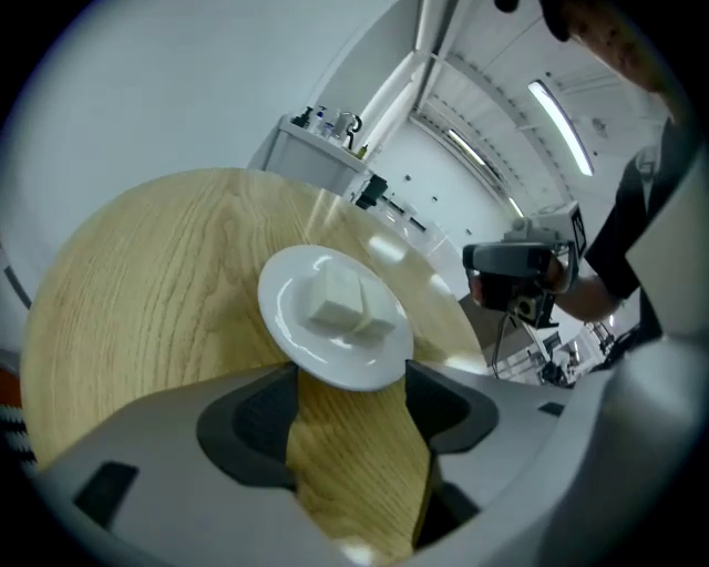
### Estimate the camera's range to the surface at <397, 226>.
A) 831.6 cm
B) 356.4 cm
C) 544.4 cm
B) 356.4 cm

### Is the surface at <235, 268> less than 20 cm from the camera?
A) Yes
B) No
A) Yes

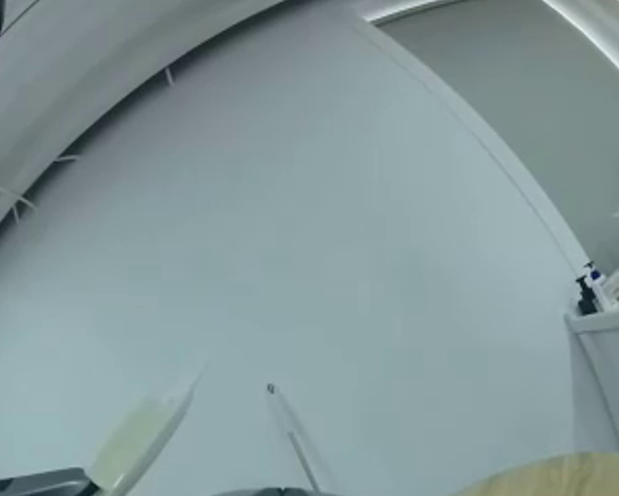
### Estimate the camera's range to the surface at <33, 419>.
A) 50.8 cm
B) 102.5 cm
B) 102.5 cm

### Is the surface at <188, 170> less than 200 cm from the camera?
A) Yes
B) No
A) Yes

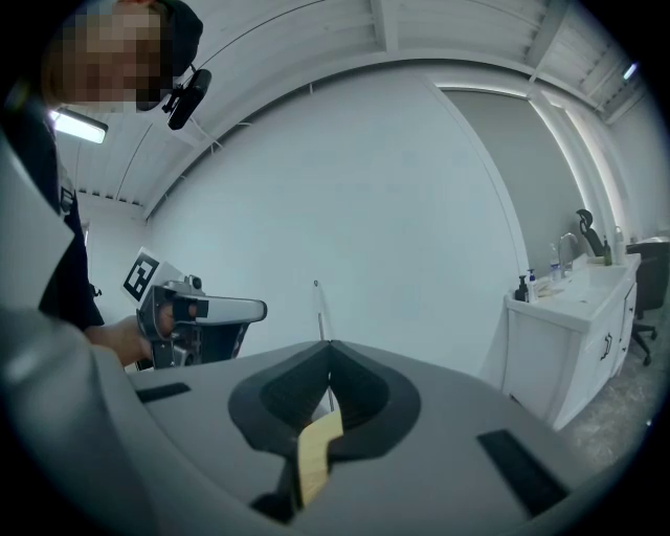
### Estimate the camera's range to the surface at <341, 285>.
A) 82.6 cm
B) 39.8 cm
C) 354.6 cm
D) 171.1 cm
A) 82.6 cm

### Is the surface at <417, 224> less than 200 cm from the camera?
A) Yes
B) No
A) Yes

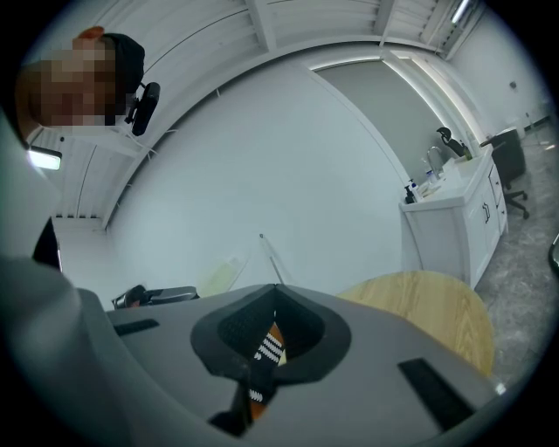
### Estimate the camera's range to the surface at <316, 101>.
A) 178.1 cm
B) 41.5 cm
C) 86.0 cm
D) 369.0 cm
C) 86.0 cm

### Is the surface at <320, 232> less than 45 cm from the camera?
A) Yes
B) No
B) No

